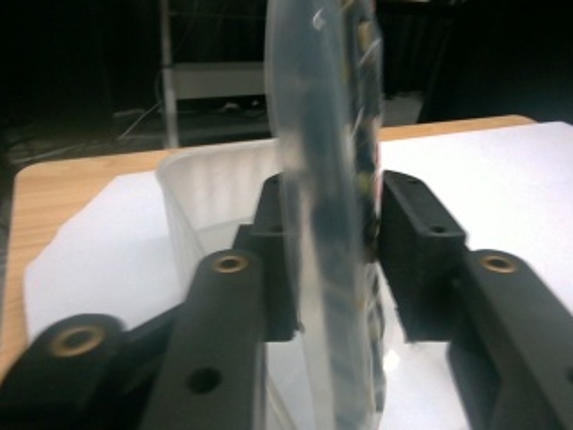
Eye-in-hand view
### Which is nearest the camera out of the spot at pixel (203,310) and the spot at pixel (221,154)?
the spot at pixel (203,310)

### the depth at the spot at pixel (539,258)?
0.32 m

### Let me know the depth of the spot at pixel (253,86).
1.81 m

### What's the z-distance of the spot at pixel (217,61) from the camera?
2.03 m

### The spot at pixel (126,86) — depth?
1.95 m

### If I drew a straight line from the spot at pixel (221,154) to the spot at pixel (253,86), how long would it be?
1.69 m

